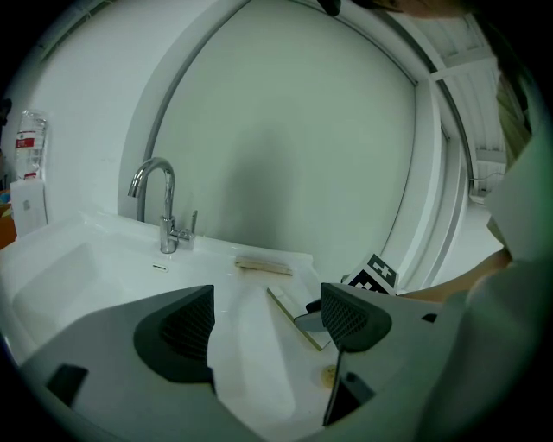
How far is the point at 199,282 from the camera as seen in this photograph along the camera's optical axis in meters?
0.311

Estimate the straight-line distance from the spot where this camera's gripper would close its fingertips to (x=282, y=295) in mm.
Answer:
273

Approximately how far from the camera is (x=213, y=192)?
0.484 metres

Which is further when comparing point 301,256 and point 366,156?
point 366,156

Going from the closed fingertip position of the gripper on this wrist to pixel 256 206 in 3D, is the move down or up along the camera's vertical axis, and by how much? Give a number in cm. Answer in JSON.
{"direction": "up", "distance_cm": 11.3}

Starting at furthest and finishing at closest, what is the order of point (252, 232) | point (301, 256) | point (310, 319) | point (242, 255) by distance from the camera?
1. point (252, 232)
2. point (301, 256)
3. point (242, 255)
4. point (310, 319)

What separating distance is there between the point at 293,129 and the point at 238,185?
1.083 ft

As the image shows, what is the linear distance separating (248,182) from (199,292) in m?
0.483

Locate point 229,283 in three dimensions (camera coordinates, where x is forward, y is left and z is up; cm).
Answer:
(33.6, 12.9, -17.7)

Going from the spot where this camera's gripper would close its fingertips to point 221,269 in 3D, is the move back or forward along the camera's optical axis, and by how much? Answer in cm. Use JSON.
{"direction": "forward", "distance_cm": 24.2}

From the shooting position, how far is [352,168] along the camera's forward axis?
0.581 meters

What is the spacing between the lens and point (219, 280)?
0.330 m

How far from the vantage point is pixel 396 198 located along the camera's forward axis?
712mm

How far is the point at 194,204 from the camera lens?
0.477 m

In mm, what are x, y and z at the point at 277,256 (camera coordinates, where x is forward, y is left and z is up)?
(462, -9, -130)

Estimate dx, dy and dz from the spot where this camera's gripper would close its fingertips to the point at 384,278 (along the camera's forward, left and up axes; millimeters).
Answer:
(28, -140, -25)

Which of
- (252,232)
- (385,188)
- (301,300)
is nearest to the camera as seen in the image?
(301,300)

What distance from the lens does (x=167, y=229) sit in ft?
0.974

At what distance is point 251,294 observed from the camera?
13.08 inches

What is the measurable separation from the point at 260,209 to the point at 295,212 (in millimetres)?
161

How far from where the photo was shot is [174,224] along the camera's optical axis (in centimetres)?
31.1

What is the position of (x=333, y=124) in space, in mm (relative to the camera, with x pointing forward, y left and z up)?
(498, -275, 452)

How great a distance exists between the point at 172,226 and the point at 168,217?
0.092 ft

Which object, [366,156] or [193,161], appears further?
[366,156]

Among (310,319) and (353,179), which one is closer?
(310,319)

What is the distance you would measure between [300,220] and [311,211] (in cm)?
7.0

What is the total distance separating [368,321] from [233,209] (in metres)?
0.531
